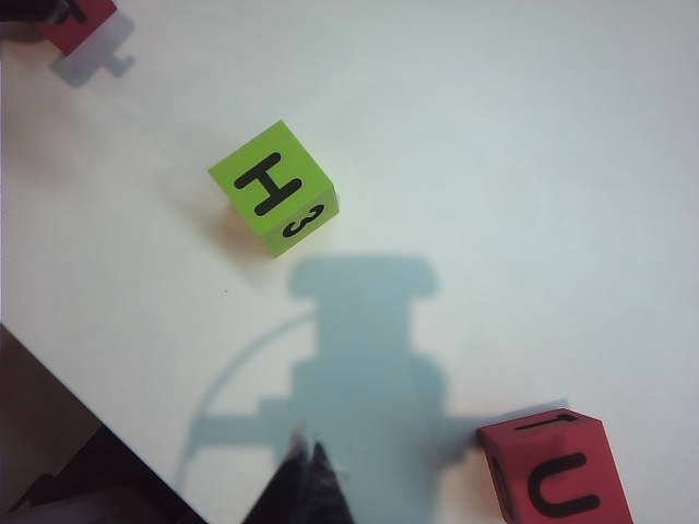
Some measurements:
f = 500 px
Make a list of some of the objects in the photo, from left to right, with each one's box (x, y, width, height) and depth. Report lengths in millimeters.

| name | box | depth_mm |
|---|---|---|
| red letter cube | [36, 0, 81, 56] | 346 |
| green letter cube | [210, 120, 129, 137] | 276 |
| red letter cube | [478, 409, 154, 115] | 236 |

